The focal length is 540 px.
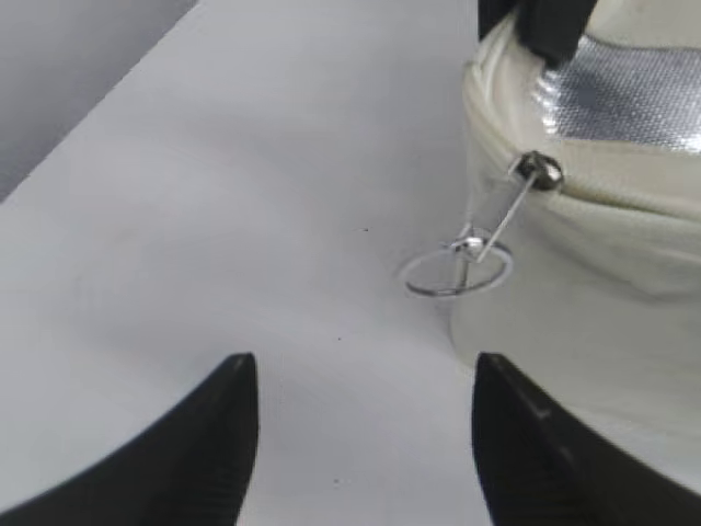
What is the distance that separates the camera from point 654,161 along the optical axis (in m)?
0.134

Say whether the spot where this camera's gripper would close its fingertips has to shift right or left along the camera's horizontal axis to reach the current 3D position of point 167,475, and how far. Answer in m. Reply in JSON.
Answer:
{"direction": "left", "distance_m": 0.027}

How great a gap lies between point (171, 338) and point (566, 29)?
0.729 ft

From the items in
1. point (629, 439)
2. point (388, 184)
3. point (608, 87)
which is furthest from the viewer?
point (388, 184)

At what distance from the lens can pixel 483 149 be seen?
0.465 feet

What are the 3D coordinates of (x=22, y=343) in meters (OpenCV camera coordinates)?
(-0.169, 0.051, 0.280)

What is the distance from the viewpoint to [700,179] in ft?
0.418

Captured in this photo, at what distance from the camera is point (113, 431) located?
25.1cm

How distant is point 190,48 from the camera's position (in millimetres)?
403

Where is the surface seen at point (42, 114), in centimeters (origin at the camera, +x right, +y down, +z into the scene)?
(-21.0, -8.9, 37.1)

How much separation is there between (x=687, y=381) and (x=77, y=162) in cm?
34.7

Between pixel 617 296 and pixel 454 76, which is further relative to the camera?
pixel 454 76

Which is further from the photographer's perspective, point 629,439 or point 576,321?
point 629,439

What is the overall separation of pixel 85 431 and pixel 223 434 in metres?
0.194

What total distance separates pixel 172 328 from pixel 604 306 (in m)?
0.205

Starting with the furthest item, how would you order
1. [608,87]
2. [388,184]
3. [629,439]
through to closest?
[388,184] > [629,439] > [608,87]

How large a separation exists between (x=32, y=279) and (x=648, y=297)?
0.300 metres

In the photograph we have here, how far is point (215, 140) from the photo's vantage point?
0.349m

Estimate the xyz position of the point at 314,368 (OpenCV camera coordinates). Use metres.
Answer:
(-0.017, 0.059, 0.258)

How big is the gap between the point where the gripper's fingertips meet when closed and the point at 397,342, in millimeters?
143

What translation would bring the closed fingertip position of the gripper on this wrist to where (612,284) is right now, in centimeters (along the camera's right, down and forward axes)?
(6.9, -2.5, 2.8)

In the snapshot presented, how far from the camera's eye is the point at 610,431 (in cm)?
22.9

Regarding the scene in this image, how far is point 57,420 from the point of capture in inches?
10.08

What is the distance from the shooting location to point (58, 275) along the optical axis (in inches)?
11.87

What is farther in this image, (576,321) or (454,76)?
(454,76)

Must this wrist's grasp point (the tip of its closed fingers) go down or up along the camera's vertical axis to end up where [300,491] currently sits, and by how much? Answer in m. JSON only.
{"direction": "down", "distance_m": 0.069}

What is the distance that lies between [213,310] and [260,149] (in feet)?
0.372
